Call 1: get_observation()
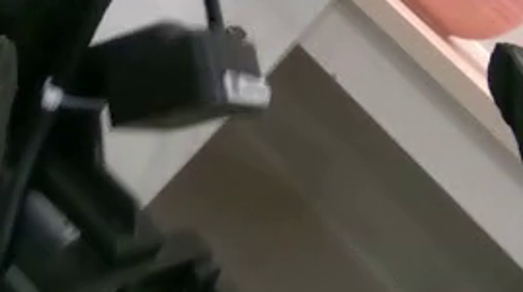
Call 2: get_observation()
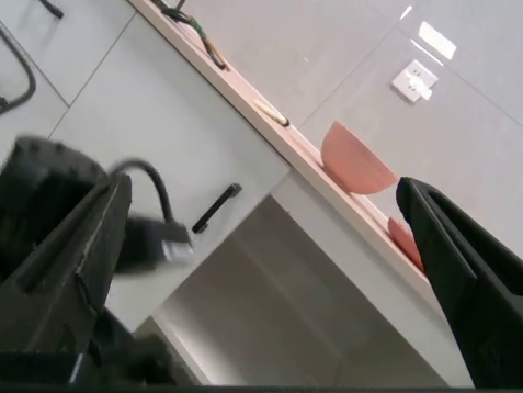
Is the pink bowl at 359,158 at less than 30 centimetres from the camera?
no
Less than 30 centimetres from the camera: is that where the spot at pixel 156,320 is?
no
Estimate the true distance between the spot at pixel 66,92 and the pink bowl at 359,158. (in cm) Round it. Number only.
54
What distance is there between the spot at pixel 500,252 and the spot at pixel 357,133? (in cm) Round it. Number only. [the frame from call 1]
13
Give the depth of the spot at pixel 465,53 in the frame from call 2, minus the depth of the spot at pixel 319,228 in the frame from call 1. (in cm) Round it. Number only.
40
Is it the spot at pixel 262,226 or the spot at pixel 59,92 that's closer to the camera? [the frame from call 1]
spot at pixel 59,92
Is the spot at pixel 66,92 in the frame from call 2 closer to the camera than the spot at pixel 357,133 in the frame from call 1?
no
